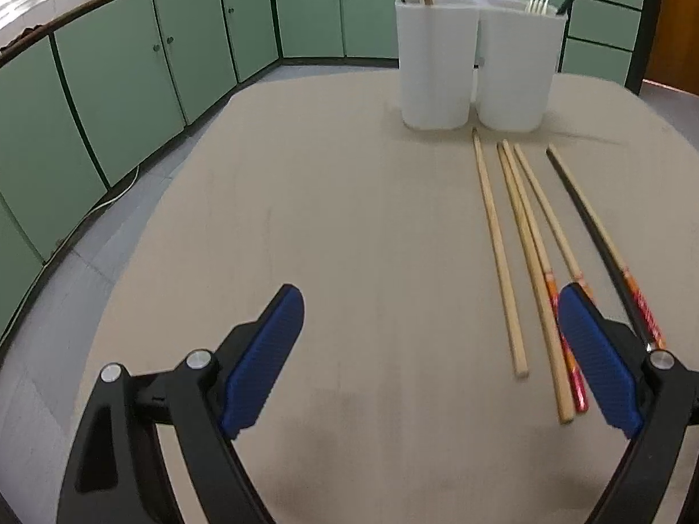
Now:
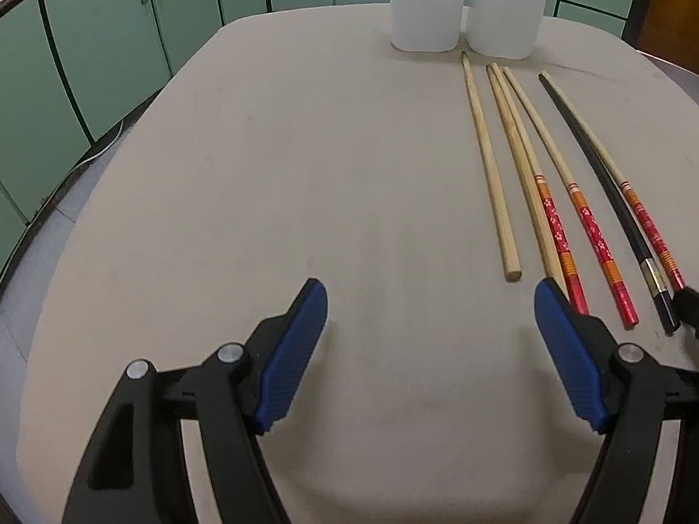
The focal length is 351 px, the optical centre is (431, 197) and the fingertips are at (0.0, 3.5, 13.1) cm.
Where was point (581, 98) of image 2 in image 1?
[590, 173]
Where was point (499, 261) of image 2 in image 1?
[509, 361]
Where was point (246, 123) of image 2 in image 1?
[267, 215]
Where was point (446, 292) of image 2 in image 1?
[462, 392]
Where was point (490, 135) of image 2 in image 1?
[501, 229]
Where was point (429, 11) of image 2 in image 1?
[439, 88]
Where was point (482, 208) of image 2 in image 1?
[494, 310]
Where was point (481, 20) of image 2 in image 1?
[491, 93]
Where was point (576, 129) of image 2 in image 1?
[585, 214]
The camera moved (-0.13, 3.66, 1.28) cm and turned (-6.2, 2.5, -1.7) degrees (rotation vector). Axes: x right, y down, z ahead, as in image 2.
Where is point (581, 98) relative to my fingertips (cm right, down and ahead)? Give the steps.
Match in image 1: (590, 173)
Lens distortion: too large to triangulate
Depth by eye ~ 27.2 cm
Right of the camera ~ 12.8 cm
Down from the camera ~ -8.5 cm
Offset = (right, down, depth) - fingertips = (12.8, -8.5, 27.2) - (0.0, 3.5, 13.1) = (12.8, -12.0, 14.1) cm
Is that point where the fingertips would close? no
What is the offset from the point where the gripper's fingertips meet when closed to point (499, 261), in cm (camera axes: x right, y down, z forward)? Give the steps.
Match in image 1: (509, 361)
Lens distortion: too large to triangulate
Depth by eye ~ 15.5 cm
Right of the camera = (x - centre x) * depth / focal length = (499 - 431) * 15.5 / 351 = 3.0 cm
Down from the camera = (y - centre y) * depth / focal length = (261 - 197) * 15.5 / 351 = 2.8 cm
Offset = (right, down, depth) - fingertips = (3.0, 2.8, 15.5) - (0.0, 3.5, 13.1) = (3.0, -0.7, 2.4) cm
Is that point where the fingertips would close? no
